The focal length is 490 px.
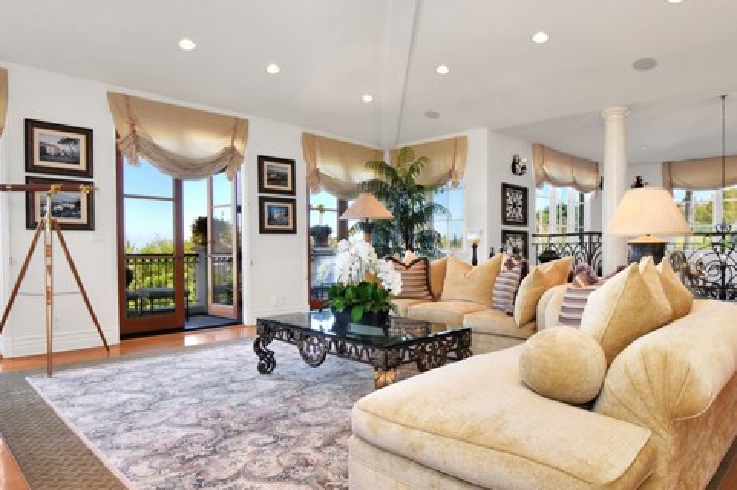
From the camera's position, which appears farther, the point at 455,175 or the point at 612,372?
the point at 455,175

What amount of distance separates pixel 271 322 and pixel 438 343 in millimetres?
1375

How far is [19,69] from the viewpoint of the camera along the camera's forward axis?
4.90 m

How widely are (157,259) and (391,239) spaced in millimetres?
3329

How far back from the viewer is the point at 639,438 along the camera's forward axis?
1.33m

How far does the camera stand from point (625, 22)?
454 cm

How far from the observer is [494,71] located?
5.67m

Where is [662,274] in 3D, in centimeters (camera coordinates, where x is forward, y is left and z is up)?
(212, -128, -13)

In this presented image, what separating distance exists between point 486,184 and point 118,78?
193 inches

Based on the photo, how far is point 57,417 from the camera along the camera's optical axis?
2.89 m

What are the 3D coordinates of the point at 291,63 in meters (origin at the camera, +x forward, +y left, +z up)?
(5.59, 0.85, 2.01)

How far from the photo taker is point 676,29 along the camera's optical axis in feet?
14.9

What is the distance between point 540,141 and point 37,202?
7.05 meters

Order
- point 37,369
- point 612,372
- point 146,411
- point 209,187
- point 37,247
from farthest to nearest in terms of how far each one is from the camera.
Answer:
point 209,187 → point 37,247 → point 37,369 → point 146,411 → point 612,372

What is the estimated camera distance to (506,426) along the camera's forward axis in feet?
4.57

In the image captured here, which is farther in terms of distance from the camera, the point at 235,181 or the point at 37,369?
the point at 235,181

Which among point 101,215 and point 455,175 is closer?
point 101,215

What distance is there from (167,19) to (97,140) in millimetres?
1647

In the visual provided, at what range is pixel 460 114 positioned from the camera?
22.6 ft

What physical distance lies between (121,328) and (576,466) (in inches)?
222

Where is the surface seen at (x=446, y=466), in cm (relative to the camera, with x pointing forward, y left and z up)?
(143, -24, -67)

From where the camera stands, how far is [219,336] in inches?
224

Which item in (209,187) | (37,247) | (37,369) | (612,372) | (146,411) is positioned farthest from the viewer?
(209,187)
